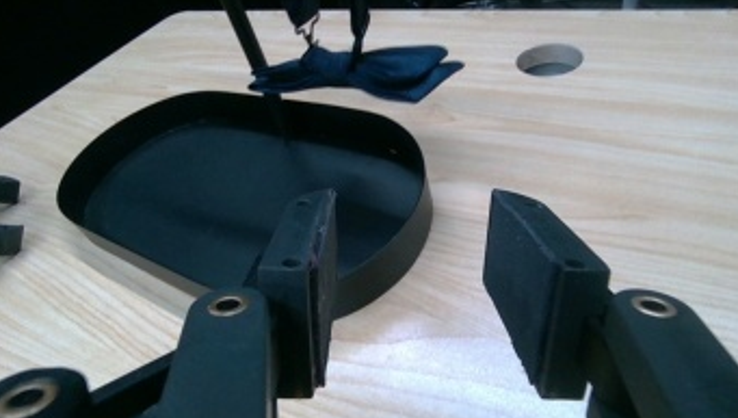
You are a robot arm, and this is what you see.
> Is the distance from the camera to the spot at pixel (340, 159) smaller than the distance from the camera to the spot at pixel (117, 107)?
yes
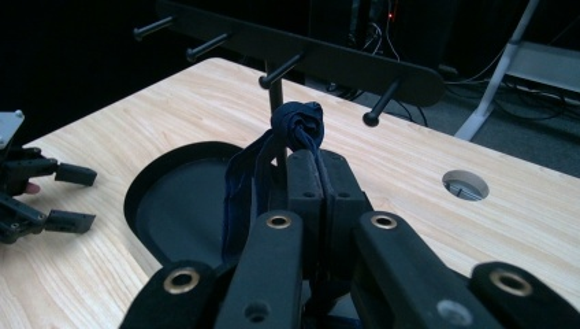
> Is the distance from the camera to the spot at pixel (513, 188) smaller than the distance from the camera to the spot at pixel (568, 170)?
yes
